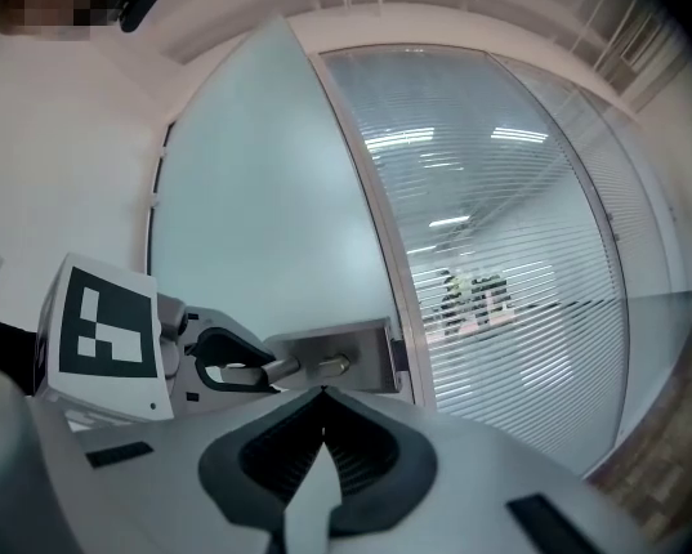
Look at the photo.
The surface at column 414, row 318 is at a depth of 439 mm.
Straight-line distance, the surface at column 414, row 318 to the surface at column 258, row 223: 498 mm.
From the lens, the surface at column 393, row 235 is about 475 mm away.
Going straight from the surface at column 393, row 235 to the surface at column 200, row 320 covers 438 mm.
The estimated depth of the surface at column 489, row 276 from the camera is 471 mm.
